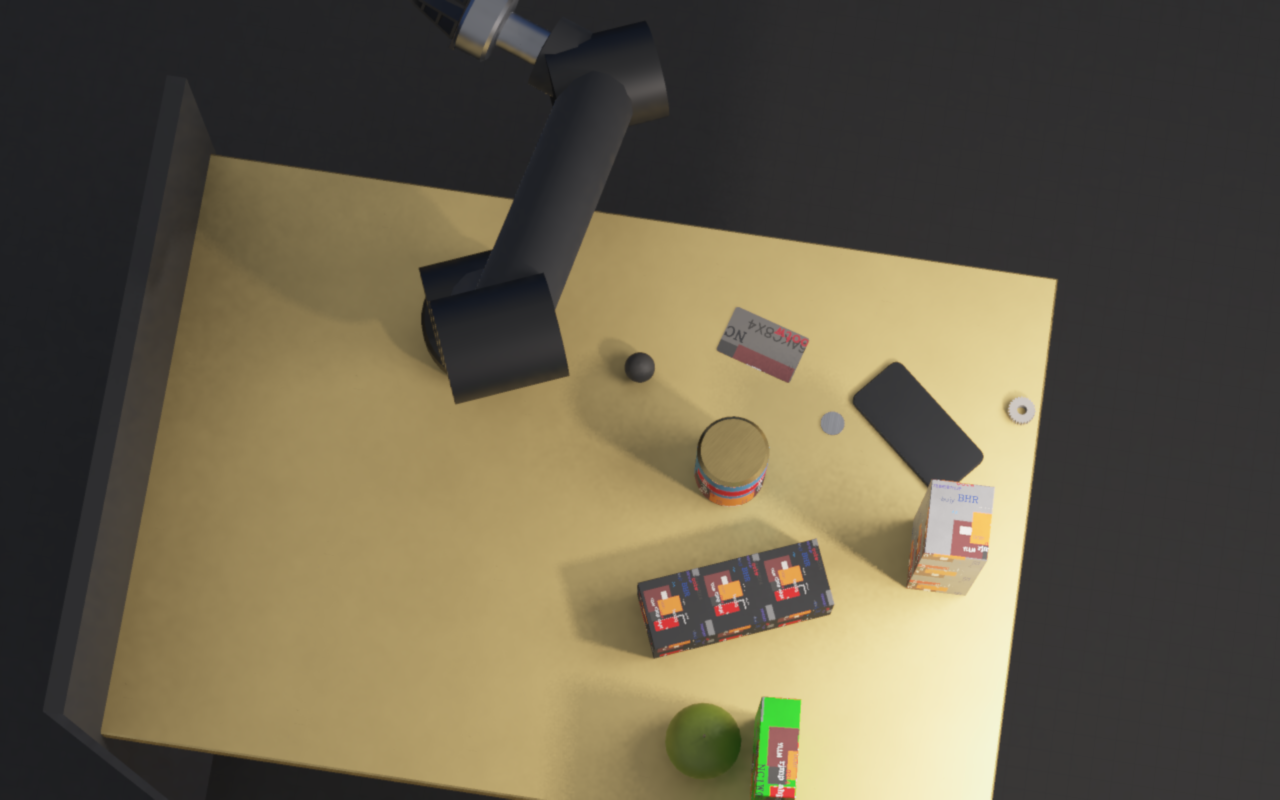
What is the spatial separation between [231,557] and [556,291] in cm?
49.4

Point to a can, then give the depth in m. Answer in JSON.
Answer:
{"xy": [731, 461], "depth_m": 3.280}

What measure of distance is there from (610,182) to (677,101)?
14.6 cm

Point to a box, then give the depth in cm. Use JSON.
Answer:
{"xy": [775, 749], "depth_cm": 316.4}

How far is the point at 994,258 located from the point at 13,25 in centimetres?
136.4

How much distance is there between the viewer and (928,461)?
3.386m

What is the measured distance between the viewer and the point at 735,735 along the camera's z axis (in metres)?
3.269

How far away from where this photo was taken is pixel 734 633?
130.41 inches

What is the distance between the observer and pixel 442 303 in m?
3.074

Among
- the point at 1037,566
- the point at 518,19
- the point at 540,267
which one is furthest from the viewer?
the point at 1037,566

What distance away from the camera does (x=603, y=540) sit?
3.372 metres

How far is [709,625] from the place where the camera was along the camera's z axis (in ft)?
10.778

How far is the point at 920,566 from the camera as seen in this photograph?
3.235m

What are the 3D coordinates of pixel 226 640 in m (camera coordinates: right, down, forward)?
(-0.428, 0.249, 3.345)

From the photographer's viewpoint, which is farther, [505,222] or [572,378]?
[572,378]

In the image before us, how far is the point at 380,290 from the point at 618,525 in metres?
0.359

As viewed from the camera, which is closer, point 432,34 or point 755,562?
point 755,562

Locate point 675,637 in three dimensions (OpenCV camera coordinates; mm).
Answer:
(36, 241, 3282)

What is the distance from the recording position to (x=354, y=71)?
437.2 cm
